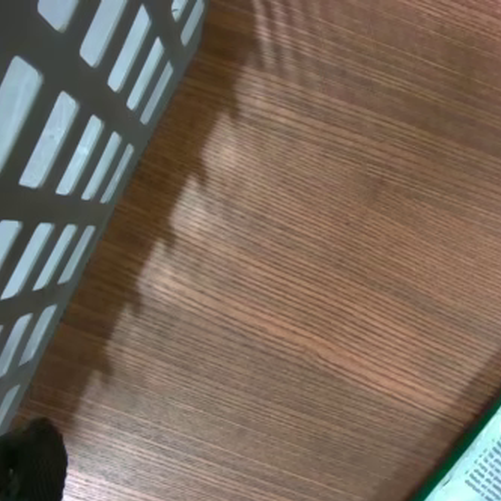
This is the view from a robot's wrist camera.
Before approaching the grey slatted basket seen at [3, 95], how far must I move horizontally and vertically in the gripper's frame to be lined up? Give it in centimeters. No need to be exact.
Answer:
Left by 7 centimeters and up by 6 centimeters.
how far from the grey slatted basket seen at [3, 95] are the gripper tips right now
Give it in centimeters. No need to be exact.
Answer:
About 10 centimeters.
